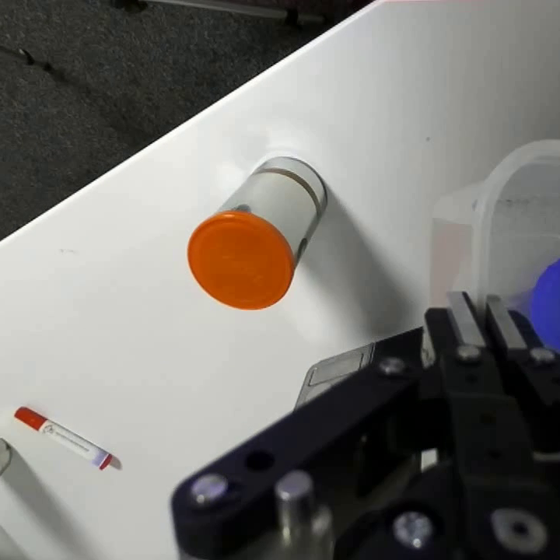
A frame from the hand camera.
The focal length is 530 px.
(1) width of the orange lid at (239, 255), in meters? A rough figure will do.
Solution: roughly 0.08 meters
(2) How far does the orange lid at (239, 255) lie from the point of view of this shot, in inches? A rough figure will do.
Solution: roughly 15 inches
